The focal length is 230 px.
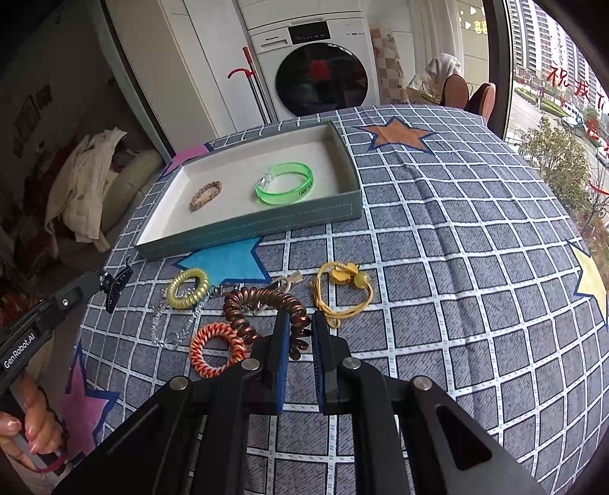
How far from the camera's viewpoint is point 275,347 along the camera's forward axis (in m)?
0.08

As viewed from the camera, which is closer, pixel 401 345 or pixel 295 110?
pixel 401 345

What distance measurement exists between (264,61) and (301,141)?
978mm

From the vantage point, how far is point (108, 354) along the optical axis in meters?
0.20

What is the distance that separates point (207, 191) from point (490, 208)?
0.40 meters

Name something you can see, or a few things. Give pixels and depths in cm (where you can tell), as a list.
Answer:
- orange coil bracelet (217, 350)
- yellow cord bracelet (343, 293)
- green bangle (284, 183)
- clear chain (168, 331)
- silver clasp (284, 282): 20.7 cm
- teal tray (247, 232): 24.6 cm

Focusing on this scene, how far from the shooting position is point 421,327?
153 millimetres

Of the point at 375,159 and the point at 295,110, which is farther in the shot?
the point at 295,110

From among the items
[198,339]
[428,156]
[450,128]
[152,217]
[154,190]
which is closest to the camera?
[198,339]

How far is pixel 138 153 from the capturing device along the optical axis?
3.180 ft

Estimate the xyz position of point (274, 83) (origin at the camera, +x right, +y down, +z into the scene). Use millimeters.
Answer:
(-123, -930, 975)

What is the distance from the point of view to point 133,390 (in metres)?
0.17

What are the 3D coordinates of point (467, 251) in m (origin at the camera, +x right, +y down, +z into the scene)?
(0.159, -0.008, 0.178)

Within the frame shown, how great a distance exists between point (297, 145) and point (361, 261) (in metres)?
0.26

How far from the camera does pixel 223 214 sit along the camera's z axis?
0.952 ft

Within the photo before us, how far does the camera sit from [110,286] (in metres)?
0.14

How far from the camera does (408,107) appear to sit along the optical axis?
39.0 cm

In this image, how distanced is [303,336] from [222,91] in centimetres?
139.7
